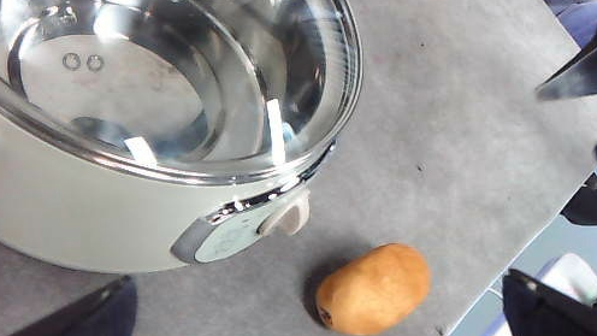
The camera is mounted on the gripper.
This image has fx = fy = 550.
- If a box is put right beside the lid on its right-hand side in the picture, is it horizontally closer to the potato than the lid is?
- yes
- If the potato and the lid traded places in a tray, with the lid moving to where the potato is, which way in the image would the lid move, left or right?
- right
